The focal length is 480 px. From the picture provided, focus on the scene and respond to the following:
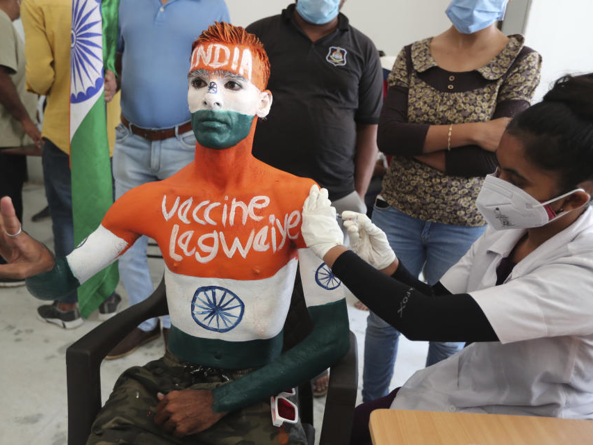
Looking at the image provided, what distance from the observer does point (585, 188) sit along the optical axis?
0.93m

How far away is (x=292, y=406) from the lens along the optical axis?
1055 millimetres

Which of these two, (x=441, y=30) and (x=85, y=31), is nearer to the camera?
(x=85, y=31)

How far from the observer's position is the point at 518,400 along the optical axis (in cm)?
97

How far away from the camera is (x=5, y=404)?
184cm

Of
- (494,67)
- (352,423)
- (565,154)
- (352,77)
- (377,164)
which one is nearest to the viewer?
(565,154)

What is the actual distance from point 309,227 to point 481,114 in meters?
0.71

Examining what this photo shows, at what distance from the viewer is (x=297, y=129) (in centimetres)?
172

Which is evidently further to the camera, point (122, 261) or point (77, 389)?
point (122, 261)

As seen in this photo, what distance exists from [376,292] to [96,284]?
1162mm

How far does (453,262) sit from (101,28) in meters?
1.35

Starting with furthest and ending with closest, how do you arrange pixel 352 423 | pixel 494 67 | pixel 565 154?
1. pixel 494 67
2. pixel 352 423
3. pixel 565 154

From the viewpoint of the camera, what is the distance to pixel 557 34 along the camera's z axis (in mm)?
2501

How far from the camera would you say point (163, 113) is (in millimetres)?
1791

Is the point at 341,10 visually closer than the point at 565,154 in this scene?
No

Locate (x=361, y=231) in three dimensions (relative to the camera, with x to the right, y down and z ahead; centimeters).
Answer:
(16, 2, 116)

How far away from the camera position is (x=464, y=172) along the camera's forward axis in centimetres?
142

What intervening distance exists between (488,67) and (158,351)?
1758 millimetres

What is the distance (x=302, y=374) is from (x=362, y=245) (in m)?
0.34

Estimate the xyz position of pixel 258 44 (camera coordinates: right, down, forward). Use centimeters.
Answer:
(-9, -43, 114)

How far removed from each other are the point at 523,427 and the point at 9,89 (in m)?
2.74

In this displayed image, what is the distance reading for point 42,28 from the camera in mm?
1971

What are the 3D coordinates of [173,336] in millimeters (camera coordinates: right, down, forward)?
(-307, 285, 1192)
